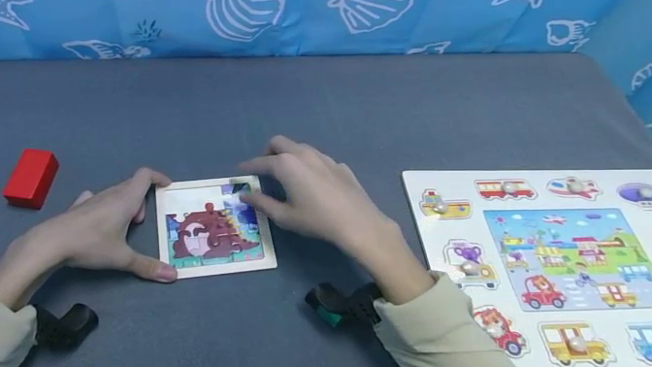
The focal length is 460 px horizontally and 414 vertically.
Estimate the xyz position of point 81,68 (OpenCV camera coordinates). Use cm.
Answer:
(-30.7, -16.1, 52.6)

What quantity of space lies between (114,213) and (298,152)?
17.2 cm

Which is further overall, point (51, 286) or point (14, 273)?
point (51, 286)

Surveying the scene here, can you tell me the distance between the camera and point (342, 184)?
0.385 m

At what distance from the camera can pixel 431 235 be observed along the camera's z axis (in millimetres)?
502

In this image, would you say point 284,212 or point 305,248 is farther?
point 305,248

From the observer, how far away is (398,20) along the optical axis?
567 millimetres

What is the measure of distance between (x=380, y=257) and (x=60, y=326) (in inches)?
10.11

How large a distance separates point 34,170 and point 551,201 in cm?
53.6

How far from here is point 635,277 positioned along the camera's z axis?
524 mm

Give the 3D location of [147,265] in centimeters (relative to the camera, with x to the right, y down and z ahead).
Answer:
(-15.9, 8.3, 40.2)

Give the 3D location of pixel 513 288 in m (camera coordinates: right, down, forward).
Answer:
(0.168, 0.106, 0.491)

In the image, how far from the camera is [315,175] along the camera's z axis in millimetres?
384

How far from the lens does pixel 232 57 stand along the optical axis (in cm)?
57.9

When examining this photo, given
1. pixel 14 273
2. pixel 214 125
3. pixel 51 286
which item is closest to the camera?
pixel 14 273

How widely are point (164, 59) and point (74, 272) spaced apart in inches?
12.50

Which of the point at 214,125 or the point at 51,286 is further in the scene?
the point at 214,125

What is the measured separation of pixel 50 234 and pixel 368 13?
432 mm

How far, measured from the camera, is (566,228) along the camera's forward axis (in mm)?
536

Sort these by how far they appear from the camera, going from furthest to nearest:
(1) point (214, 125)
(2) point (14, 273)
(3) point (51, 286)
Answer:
(1) point (214, 125), (3) point (51, 286), (2) point (14, 273)

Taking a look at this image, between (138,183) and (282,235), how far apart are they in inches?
5.95

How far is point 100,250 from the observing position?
357 millimetres

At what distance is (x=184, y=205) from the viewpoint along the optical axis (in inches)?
18.10
